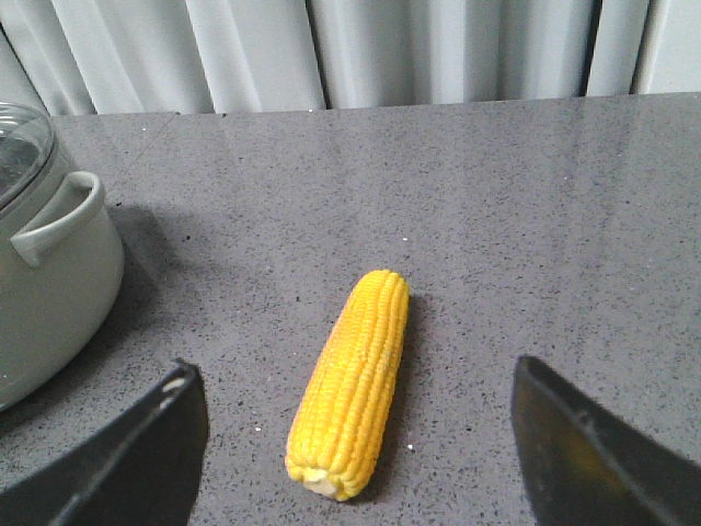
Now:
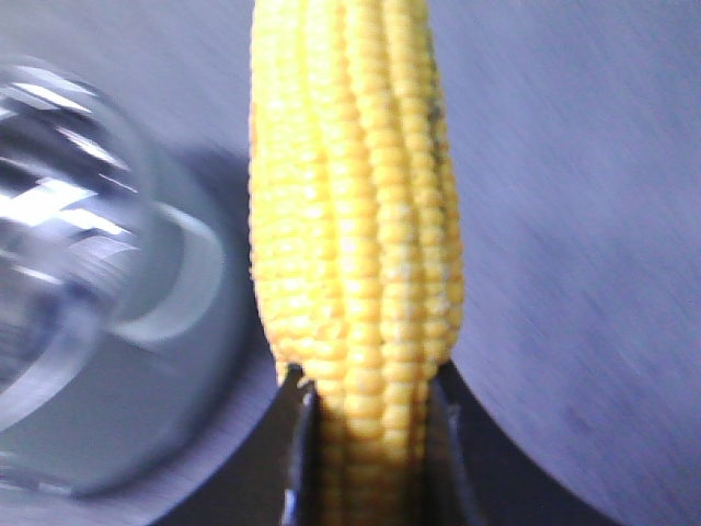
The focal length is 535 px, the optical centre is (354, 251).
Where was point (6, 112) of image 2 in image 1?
out of view
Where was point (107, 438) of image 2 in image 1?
out of view
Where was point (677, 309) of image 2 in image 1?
[463, 252]
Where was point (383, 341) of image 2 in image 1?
moved
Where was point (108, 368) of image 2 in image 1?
out of view
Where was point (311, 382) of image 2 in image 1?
moved
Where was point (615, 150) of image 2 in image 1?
[416, 170]
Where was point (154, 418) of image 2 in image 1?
[28, 340]
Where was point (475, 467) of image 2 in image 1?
on the gripper
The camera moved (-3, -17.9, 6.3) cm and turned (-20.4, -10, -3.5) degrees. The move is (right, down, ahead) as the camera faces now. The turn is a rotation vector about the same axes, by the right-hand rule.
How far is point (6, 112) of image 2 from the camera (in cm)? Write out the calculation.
Same point in image 1: out of view, so can't triangulate
Depth ≈ 35.8 cm
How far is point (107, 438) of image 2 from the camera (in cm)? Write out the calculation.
Same point in image 1: out of view, so can't triangulate
Depth ≈ 29.2 cm
